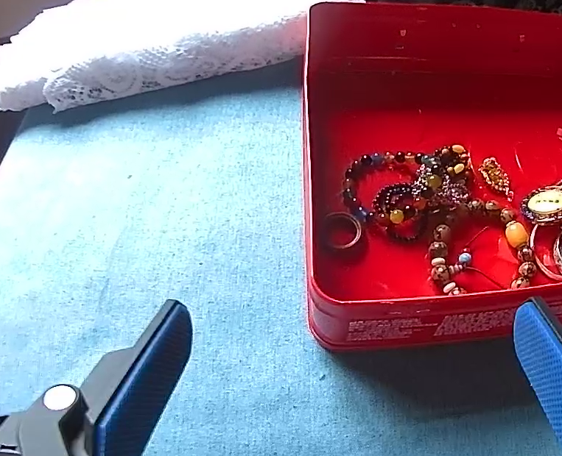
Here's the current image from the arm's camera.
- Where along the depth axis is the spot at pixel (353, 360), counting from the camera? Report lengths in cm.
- 23.4 cm
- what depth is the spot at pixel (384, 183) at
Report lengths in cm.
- 29.3 cm
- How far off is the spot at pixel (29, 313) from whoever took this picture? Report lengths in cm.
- 26.1 cm
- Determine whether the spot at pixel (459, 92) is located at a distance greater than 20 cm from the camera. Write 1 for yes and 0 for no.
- 1
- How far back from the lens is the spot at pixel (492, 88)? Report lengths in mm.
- 332 mm
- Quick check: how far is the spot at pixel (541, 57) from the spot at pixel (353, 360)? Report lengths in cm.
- 29.1 cm
